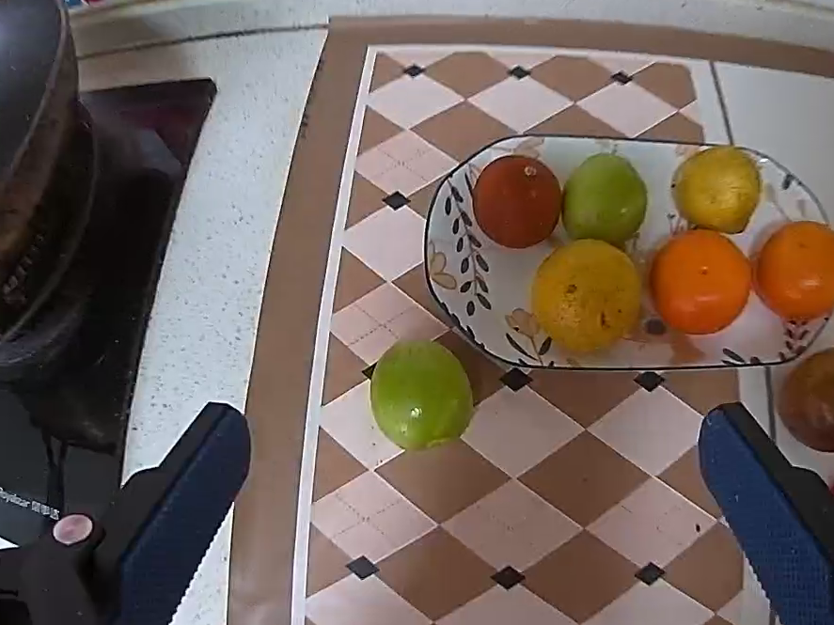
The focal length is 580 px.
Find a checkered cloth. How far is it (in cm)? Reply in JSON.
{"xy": [522, 598], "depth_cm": 28.3}
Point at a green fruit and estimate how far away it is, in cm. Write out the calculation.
Pixel: (417, 394)
Endpoints: (406, 341), (433, 446)
Apparent span = √((433 - 406)² + (446 - 341)²) = 108 px
Actual span ≈ 5.8 cm
Distance = focal length × actual span / apparent span = 580 × 5.8 / 108 = 31.1 cm
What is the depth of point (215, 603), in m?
0.278
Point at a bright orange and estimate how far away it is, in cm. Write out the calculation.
Pixel: (700, 275)
Endpoints: (700, 228), (700, 334)
Apparent span = 334 - 228 = 106 px
Actual span ≈ 6.1 cm
Distance = focal length × actual span / apparent span = 580 × 6.1 / 106 = 33.4 cm
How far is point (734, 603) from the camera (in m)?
0.272
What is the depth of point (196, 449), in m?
0.089
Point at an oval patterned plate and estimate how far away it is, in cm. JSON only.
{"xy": [479, 284], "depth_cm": 35.7}
